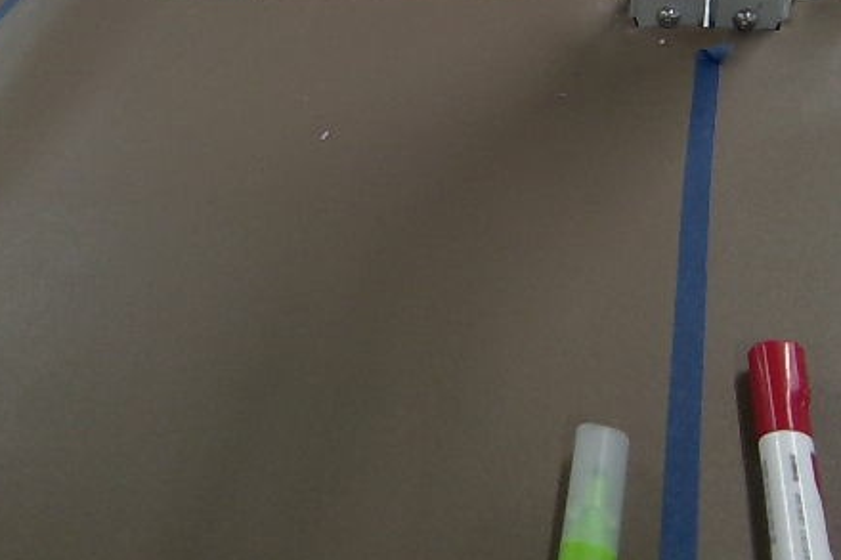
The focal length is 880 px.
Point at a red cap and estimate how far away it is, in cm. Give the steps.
Location: (776, 362)
Endpoints: (776, 340), (783, 428)
Size in the image = sqrt((783 - 776)^2 + (428 - 340)^2) = 88 px
Actual size ≈ 2.8 cm
Depth = focal length * actual size / size in the image = 880 * 2.8 / 88 = 28.0 cm
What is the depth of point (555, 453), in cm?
27.5
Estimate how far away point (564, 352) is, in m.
0.30
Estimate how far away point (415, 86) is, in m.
0.42
